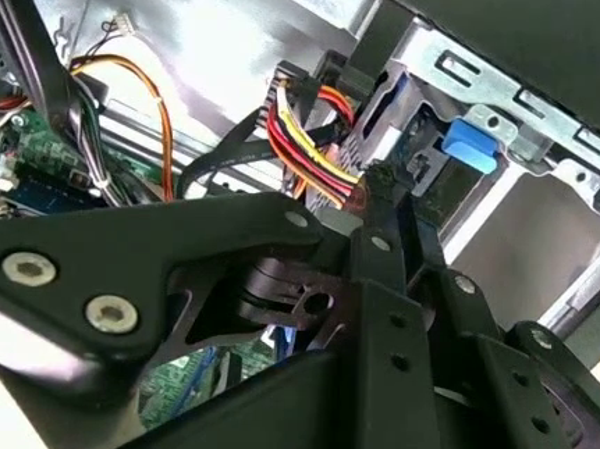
**Question:** Of the spot at (96, 262) and the spot at (490, 186), which one is farther from the camera?
**Answer:** The spot at (490, 186)

**Question:** Estimate the true distance between the spot at (152, 248) and the spot at (490, 186). In centimeters, please.
**Answer:** 12.4 cm

**Question:** I need the actual distance from the spot at (411, 77) to the spot at (248, 245), not the on-screen one. In centimeters, please.
**Answer:** 11.4 cm

**Question:** Who is nearer to the camera, the spot at (411, 77) or the spot at (103, 93)?
**Answer:** The spot at (411, 77)

**Question:** How far off is the spot at (103, 93) from the spot at (577, 152) in centimeters?
**Answer:** 25.5 cm

